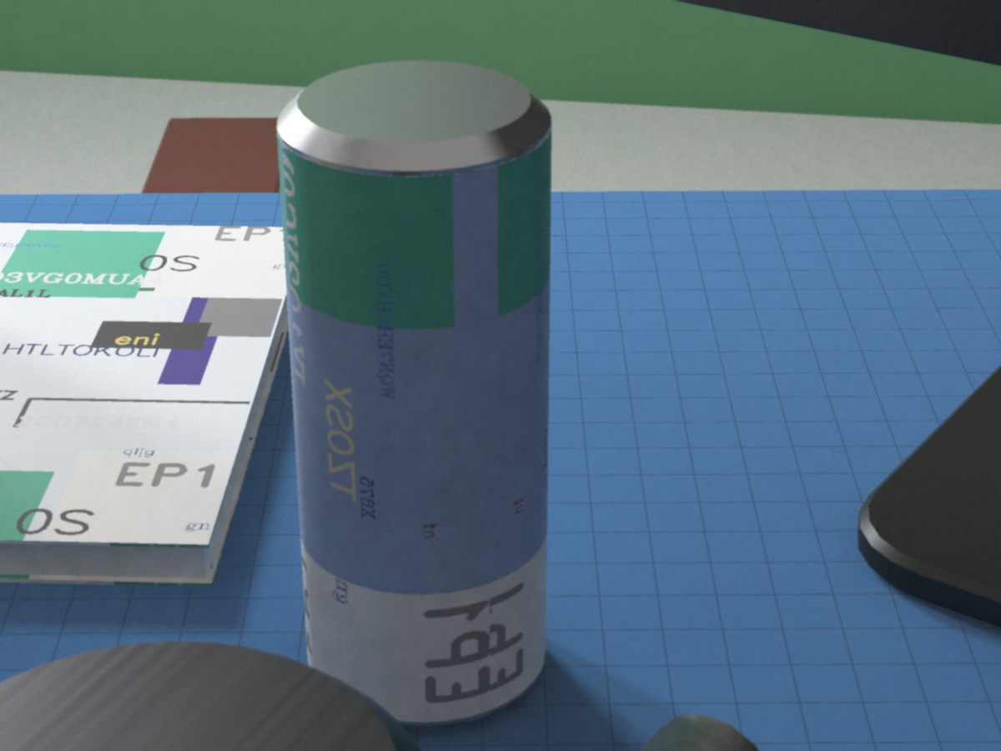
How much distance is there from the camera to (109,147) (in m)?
3.161

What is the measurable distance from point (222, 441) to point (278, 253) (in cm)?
11.5

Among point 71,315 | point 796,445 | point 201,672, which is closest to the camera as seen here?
point 201,672

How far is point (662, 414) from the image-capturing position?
54.9 cm

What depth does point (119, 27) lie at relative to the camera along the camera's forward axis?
11.173 ft

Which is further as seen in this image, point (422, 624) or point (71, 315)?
point (71, 315)

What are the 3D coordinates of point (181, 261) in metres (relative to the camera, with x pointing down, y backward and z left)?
(-0.035, -0.609, 0.097)

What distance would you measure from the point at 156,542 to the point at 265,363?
0.306 ft

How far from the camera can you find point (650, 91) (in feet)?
10.857

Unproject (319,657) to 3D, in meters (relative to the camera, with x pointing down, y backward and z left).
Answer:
(0.061, -0.429, 0.039)

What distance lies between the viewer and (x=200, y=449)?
0.509 m

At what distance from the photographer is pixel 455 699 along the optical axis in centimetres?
42.0

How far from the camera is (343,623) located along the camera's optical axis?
1.367 feet

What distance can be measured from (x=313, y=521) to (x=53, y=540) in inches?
3.52

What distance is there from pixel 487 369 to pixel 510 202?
0.034 m

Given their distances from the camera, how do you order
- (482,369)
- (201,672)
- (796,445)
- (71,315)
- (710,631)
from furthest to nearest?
(71,315) → (796,445) → (710,631) → (482,369) → (201,672)

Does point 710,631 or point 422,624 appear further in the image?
point 710,631

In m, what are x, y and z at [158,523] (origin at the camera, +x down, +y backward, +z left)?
(0.035, -0.478, 0.082)

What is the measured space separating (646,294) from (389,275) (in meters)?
0.251

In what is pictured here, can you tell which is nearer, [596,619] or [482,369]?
[482,369]

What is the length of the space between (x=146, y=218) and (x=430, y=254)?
12.46 inches

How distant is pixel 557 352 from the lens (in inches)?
22.90

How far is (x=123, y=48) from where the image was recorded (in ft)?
11.228
